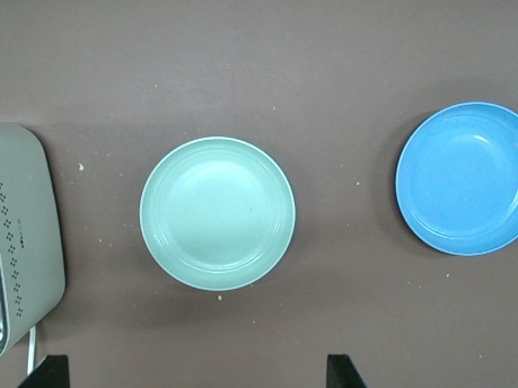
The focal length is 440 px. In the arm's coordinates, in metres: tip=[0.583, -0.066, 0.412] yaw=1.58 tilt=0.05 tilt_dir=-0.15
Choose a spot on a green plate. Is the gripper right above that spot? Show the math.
Green plate: pixel (217, 200)
Spot straight below the gripper: (221, 203)
Gap right in the picture: about -0.006 m
Gap up in the picture: about 0.005 m
Picture right, in the arm's axes = (cos(yaw), sin(yaw)) = (cos(1.58), sin(1.58)) = (-0.009, 1.000)
Picture up, in the arm's axes = (-sin(yaw), cos(yaw)) = (-1.000, -0.009)
Move = gap right * picture right + gap up * picture up = -0.006 * (-0.009, 1.000) + 0.005 * (-1.000, -0.009) = (-0.005, -0.006) m
Target = tip + move = (0.583, -0.066) + (-0.005, -0.006) = (0.578, -0.072) m
Length of the move = sqrt((-0.005)^2 + (-0.006)^2) = 0.008 m
Lined up (within 0.02 m)? 0.008 < 0.02, so yes
